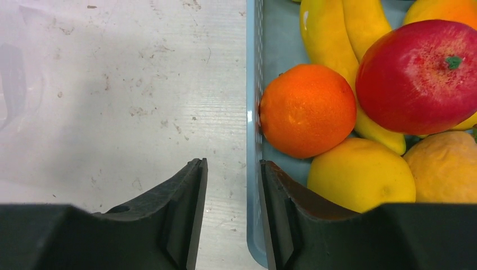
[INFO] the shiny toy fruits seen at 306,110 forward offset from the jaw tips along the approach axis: 1.4 inches
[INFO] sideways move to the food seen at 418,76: right: 4.3 inches
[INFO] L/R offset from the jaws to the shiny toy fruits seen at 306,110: right: 2.0 inches
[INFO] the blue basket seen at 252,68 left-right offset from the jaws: right: 0.5 inches
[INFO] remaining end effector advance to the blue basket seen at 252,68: 2.4 inches
